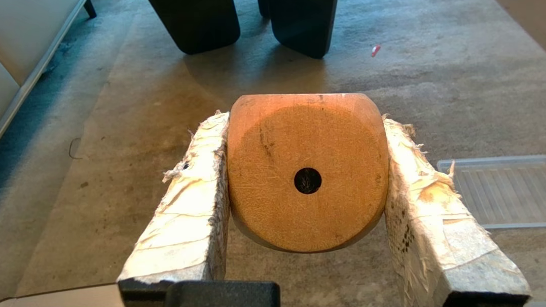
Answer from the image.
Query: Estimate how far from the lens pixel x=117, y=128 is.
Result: The camera is 1.034 m from pixel x=117, y=128.
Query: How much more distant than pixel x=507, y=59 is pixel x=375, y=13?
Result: Just about 0.237 m.
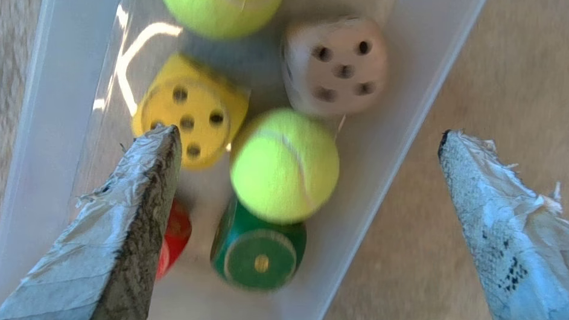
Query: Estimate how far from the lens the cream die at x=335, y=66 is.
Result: The camera is 0.214 m from the cream die at x=335, y=66.
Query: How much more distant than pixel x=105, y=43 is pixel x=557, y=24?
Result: Just about 0.040 m.
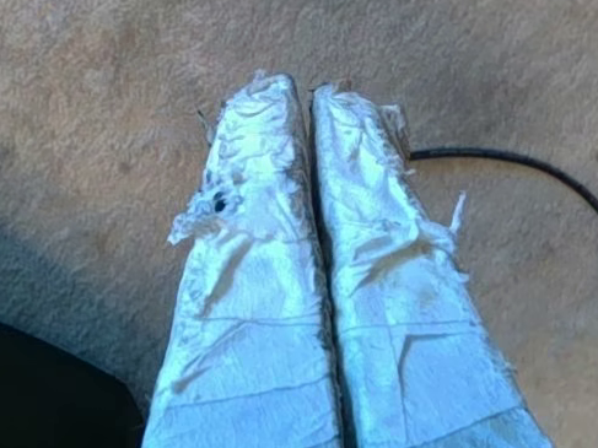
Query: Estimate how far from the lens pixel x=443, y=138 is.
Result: The camera is 0.490 m from pixel x=443, y=138.
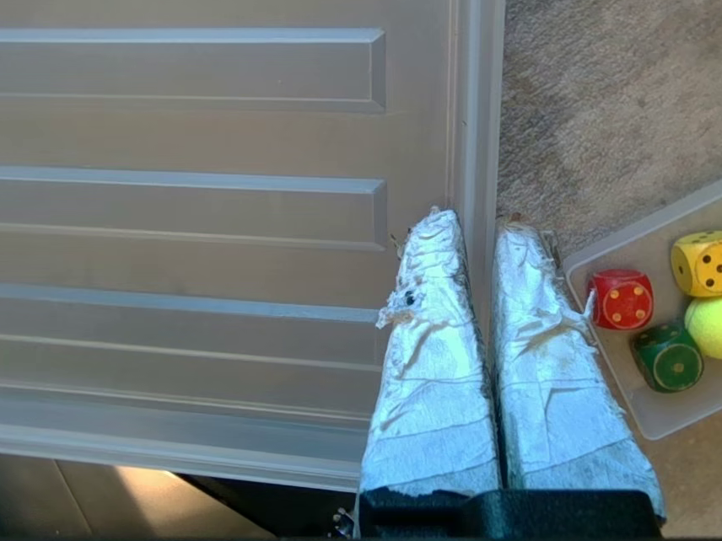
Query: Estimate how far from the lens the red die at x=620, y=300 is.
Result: The camera is 0.452 m from the red die at x=620, y=300.
